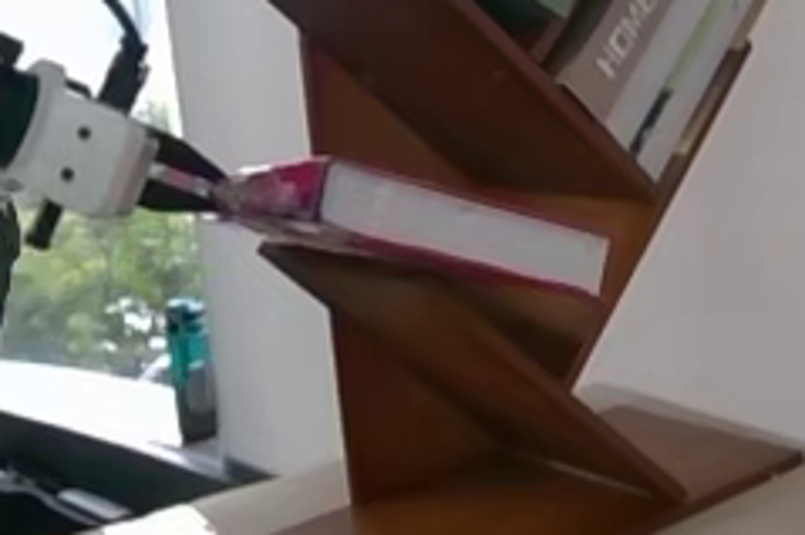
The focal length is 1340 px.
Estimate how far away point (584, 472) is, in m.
0.772
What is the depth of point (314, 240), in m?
0.593
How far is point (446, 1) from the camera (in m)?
0.593
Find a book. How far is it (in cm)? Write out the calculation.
Location: (429, 213)
Edge pixels: (223, 184), (607, 256)
Apparent span = √((607 − 223)² + (256 − 184)²) = 391 px
True span ≈ 17.9 cm
Depth = focal length × true span ÷ apparent span = 1340 × 17.9 ÷ 391 = 61.3 cm
